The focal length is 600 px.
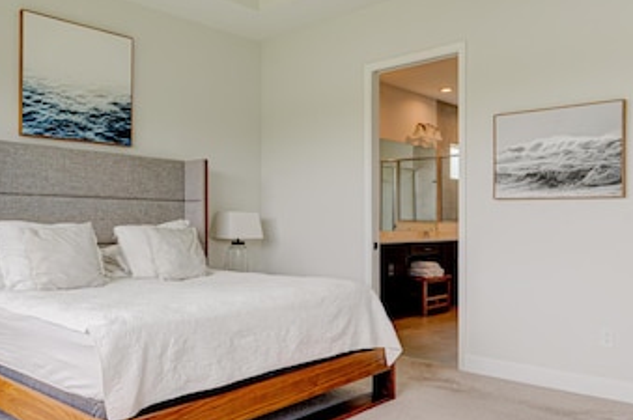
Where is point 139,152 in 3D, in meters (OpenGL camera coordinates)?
(-1.41, 0.46, -4.64)

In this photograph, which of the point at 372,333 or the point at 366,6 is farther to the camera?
the point at 366,6

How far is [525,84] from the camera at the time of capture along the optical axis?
409cm

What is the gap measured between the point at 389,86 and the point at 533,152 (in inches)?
146

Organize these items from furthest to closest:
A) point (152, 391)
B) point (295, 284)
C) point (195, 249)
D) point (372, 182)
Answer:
point (372, 182)
point (195, 249)
point (295, 284)
point (152, 391)

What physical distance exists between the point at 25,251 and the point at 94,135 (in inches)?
52.8

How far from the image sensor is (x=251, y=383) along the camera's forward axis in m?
2.72

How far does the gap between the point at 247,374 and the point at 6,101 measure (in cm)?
257

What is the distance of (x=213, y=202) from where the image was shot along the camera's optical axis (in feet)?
17.2

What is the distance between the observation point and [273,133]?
560 centimetres

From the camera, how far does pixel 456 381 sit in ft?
13.3

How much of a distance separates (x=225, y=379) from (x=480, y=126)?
2.66m

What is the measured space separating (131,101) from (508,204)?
9.44 ft

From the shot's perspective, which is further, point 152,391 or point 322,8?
point 322,8

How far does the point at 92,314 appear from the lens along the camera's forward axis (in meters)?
2.28

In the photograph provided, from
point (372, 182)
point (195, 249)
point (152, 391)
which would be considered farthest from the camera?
point (372, 182)

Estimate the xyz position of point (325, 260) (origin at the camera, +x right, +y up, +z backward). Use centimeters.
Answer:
(7, -43, -516)

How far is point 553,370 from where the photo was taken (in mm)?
3939

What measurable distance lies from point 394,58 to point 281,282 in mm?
2179

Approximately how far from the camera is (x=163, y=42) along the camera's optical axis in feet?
15.9

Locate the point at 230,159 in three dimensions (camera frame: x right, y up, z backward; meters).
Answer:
(-0.79, 0.46, -5.38)

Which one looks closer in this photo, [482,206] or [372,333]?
[372,333]

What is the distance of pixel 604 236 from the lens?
12.4ft
